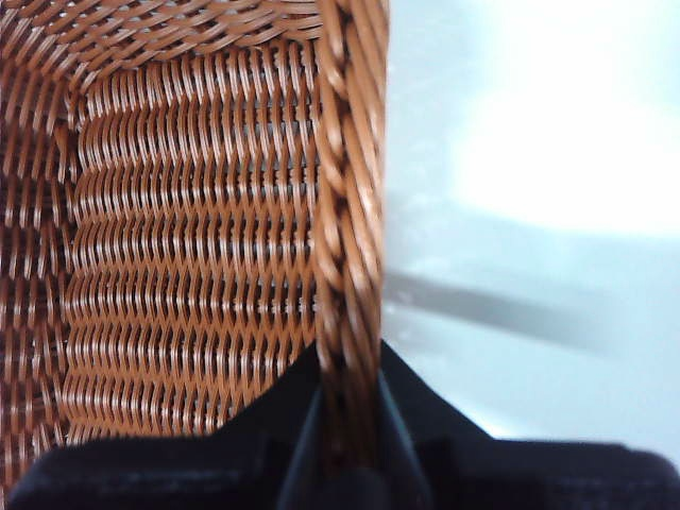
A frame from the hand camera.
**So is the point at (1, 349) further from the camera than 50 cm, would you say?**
no

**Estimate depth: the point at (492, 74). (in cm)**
15.5 cm

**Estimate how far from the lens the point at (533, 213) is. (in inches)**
5.9 in

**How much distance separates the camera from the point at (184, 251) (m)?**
0.196 m

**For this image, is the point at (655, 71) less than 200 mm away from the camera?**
yes

